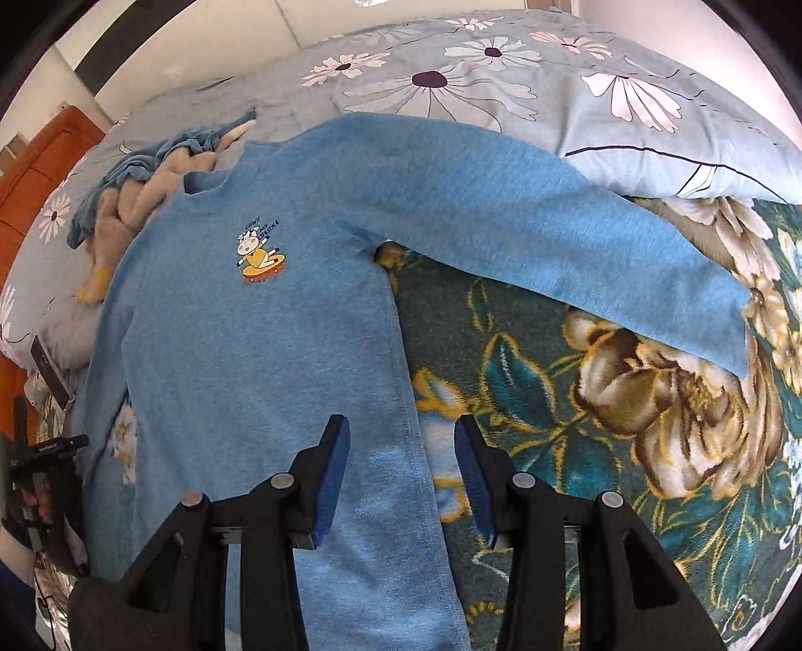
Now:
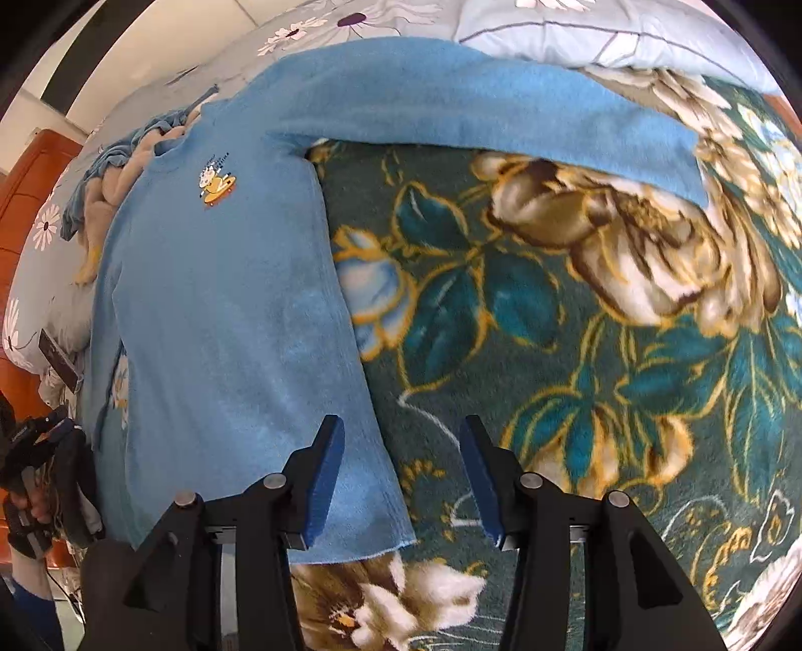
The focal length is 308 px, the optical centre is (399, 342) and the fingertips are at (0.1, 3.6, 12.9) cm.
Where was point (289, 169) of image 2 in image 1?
[358, 272]
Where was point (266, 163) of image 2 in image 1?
[327, 253]
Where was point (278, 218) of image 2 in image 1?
[343, 334]
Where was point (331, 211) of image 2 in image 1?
[409, 344]
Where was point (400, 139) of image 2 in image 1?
[494, 275]
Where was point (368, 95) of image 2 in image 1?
[461, 203]
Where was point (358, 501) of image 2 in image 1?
[425, 631]
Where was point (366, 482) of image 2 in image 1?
[437, 619]
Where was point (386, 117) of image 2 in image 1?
[483, 244]
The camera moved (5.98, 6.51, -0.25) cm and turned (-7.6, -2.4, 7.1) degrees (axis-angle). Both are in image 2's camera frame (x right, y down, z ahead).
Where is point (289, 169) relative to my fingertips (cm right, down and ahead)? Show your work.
In image 1: (358, 272)
Lens distortion: too large to triangulate
Depth ≈ 20.1 cm
Right of the camera ≈ -8.6 cm
Down from the camera ≈ -13.5 cm
From the fingertips = (right, down, depth) − fingertips = (-8.6, -13.5, 20.1) − (0.1, 3.6, 12.9) = (-8.7, -17.1, 7.2) cm
Would closing now pinch that exact spot? no
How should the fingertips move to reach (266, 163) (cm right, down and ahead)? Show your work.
In image 1: (327, 253)
Lens distortion: too large to triangulate
Depth ≈ 21.0 cm
Right of the camera ≈ -11.3 cm
Down from the camera ≈ -15.2 cm
From the fingertips = (right, down, depth) − fingertips = (-11.3, -15.2, 21.0) − (0.1, 3.6, 12.9) = (-11.4, -18.8, 8.1) cm
Would closing now pinch that exact spot? no
